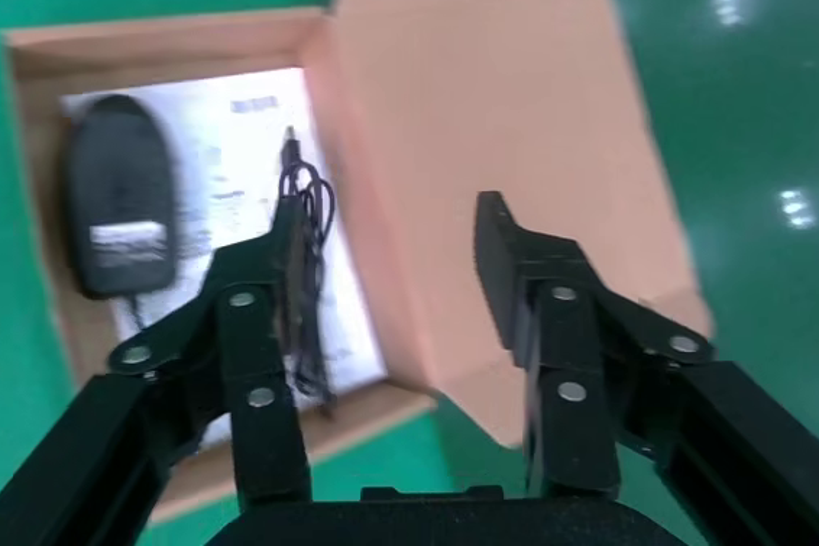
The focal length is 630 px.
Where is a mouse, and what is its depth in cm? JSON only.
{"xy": [119, 197], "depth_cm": 31.6}
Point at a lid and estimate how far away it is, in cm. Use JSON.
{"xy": [488, 112], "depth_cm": 42.5}
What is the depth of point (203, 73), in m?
0.392
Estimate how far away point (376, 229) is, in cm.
39.2
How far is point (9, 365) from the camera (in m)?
0.323
